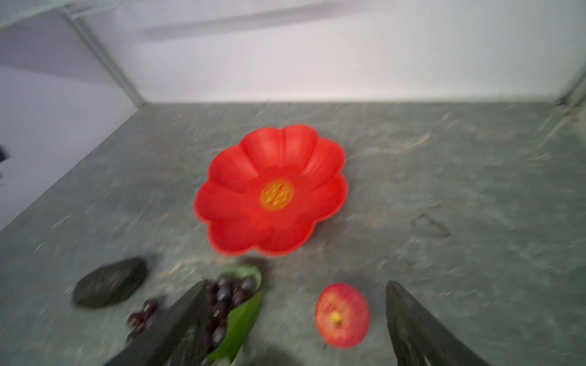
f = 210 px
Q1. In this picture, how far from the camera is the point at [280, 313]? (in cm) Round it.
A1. Roughly 26 cm from the viewpoint.

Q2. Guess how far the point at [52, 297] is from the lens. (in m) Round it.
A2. The depth is 0.34 m.

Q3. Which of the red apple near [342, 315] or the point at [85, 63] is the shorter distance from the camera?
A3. It looks like the red apple near [342, 315] is nearer.

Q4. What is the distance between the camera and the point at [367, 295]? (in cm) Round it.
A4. I'd estimate 26 cm.

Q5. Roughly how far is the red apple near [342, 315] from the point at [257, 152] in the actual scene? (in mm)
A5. roughly 304 mm

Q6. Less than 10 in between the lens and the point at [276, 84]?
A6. no

